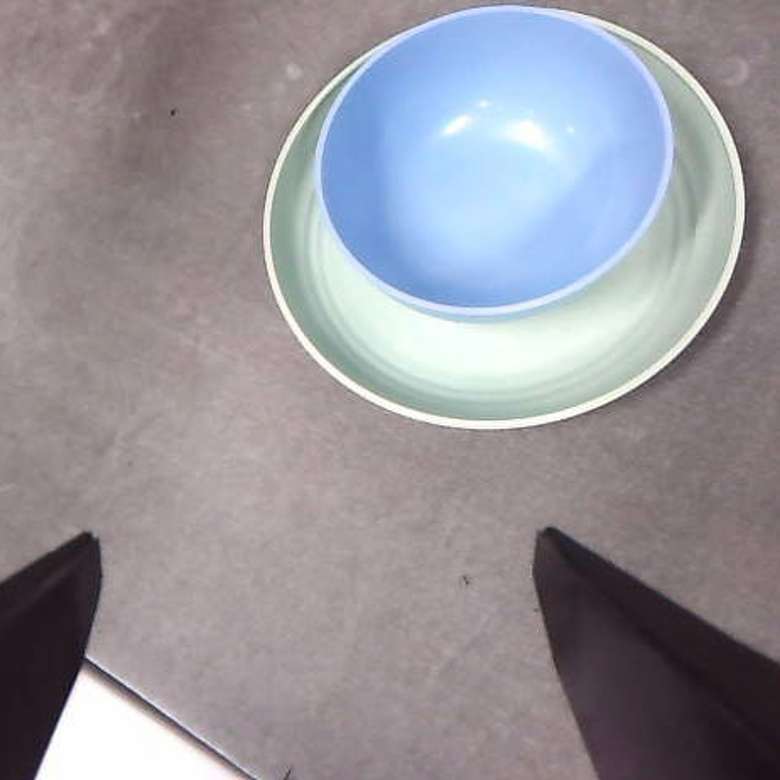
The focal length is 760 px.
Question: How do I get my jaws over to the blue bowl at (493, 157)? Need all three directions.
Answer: Right 8.4 cm, then up 3.6 cm, then forward 27.3 cm.

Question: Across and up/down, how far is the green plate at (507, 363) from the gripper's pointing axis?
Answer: Right 8.2 cm, then down 4.4 cm.

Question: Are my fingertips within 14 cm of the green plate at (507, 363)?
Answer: No.

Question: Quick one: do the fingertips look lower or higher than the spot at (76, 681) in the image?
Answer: Higher.

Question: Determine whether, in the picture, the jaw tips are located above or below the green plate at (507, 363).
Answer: Below.

